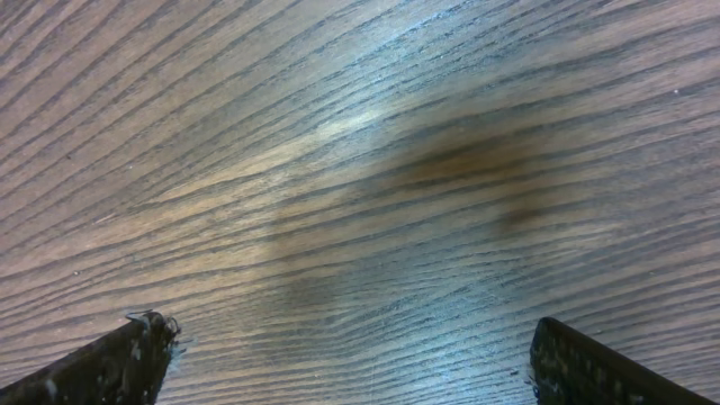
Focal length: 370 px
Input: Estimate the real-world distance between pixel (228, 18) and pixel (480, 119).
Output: approximately 10 cm
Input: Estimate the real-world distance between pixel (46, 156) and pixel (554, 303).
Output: approximately 23 cm
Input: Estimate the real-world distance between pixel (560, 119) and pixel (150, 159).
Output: approximately 16 cm
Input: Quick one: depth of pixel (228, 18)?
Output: approximately 13 cm
